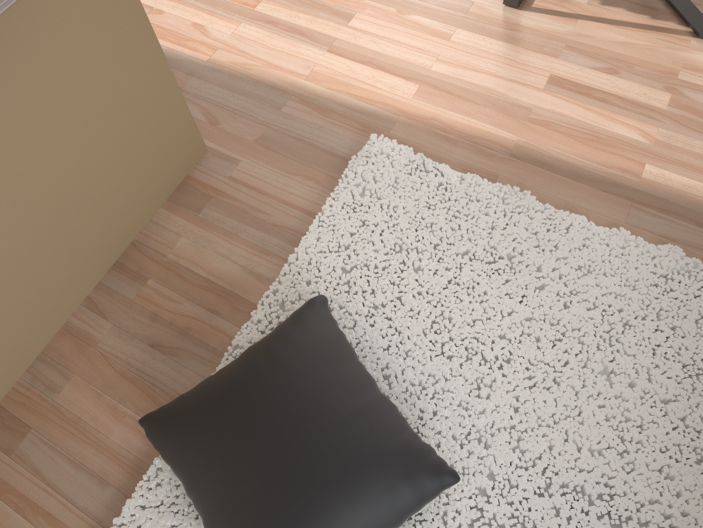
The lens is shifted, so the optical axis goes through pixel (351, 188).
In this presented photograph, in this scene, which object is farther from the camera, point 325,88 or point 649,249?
point 325,88

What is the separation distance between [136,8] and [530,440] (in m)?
1.53

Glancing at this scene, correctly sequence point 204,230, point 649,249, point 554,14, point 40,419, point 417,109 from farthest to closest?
point 554,14 → point 417,109 → point 204,230 → point 649,249 → point 40,419

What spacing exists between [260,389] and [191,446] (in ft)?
0.70

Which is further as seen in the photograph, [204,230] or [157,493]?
[204,230]

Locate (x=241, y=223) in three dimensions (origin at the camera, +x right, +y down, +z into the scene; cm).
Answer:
(-37, 11, 200)

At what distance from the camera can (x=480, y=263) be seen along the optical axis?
1823 mm

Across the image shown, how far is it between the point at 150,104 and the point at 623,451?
5.30 ft

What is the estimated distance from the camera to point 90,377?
175cm

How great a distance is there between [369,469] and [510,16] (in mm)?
1822

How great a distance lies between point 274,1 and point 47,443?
1852mm

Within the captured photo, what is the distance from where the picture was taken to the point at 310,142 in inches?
85.5

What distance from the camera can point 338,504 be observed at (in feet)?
4.40

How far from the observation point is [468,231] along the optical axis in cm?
189

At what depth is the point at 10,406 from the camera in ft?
5.66

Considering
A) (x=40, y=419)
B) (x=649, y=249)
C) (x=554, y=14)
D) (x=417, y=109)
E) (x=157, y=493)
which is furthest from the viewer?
(x=554, y=14)

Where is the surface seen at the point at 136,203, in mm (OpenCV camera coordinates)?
(-692, 47, 1942)

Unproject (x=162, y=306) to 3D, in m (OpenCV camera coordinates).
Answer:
(-0.58, 0.36, 1.86)

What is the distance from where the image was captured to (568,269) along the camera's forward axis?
179 centimetres

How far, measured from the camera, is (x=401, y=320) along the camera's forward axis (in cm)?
174

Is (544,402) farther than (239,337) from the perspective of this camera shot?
No

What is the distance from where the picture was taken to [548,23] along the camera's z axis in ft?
7.91

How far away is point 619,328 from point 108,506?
1.45 m
